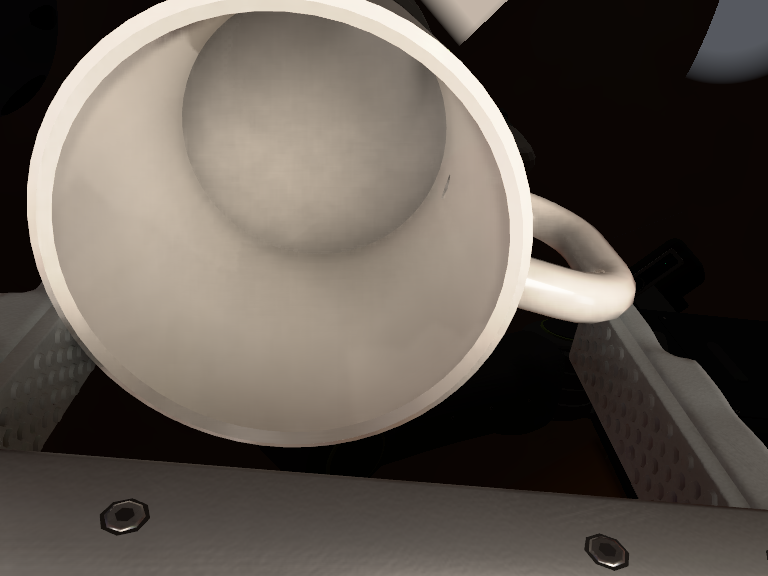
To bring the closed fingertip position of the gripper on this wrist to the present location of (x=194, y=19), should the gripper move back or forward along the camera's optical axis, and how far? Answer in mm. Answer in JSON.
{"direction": "back", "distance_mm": 64}

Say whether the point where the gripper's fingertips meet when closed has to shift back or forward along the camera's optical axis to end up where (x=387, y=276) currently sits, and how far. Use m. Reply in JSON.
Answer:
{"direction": "forward", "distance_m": 0.021}

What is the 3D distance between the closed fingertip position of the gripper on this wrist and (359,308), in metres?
0.013

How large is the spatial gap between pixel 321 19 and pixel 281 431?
11.0 cm

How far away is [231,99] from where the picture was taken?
0.187 meters

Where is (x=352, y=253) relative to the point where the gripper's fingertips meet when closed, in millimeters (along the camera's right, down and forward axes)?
(-3, -14, 44)

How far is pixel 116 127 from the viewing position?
0.442ft

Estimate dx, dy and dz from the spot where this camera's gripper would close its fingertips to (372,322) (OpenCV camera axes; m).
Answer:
(0.003, 0.005, 0.004)

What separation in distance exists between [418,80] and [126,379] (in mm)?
113

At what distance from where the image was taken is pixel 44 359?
0.378ft

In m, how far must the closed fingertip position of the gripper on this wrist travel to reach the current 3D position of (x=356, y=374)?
0.021

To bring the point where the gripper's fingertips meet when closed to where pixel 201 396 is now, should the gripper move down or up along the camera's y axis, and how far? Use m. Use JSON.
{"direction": "down", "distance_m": 0.019}

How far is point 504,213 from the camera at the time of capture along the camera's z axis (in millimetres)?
120

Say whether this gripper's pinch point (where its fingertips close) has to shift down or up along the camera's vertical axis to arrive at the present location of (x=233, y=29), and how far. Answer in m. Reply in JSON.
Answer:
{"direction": "up", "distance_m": 0.073}

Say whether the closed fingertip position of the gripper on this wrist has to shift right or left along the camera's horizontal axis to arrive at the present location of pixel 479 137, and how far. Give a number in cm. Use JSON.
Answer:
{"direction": "right", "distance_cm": 2.4}

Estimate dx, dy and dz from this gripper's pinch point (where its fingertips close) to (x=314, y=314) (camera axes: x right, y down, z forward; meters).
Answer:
(-0.012, 0.004, 0.014)

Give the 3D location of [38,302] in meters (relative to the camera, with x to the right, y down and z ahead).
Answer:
(-0.065, 0.003, 0.124)

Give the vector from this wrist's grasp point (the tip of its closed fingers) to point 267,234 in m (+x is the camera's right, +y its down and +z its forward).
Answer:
(-0.030, -0.020, 0.043)

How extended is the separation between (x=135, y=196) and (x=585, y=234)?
109 mm

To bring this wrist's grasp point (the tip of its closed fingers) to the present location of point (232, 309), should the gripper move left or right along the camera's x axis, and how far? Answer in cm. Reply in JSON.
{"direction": "left", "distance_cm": 3.2}
